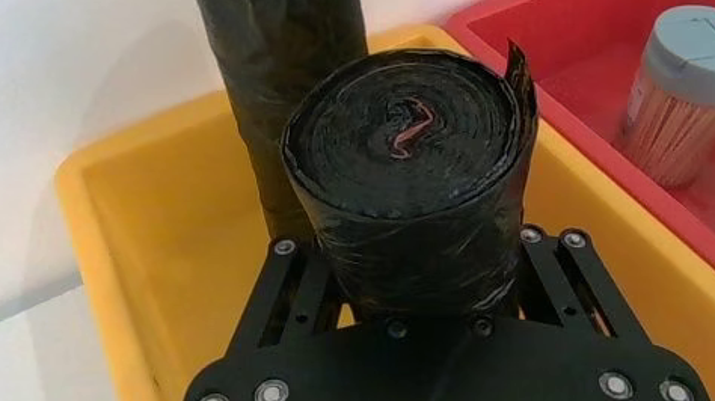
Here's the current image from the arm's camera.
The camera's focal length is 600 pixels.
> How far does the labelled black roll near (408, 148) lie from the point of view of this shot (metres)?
Approximately 0.110 meters
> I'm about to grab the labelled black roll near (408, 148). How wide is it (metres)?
Approximately 0.043 meters
